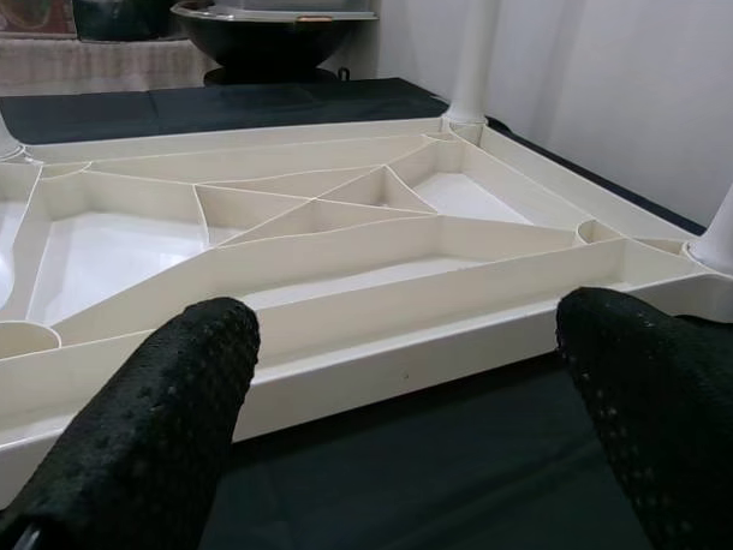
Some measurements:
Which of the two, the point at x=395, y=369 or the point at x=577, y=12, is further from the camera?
the point at x=577, y=12
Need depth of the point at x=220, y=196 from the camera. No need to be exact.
approx. 36 cm
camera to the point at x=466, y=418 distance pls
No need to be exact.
approx. 23 cm
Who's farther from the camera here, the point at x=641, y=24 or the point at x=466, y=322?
the point at x=641, y=24
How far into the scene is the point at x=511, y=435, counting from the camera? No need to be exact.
approx. 22 cm
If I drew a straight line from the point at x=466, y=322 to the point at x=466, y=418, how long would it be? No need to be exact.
approx. 7 cm
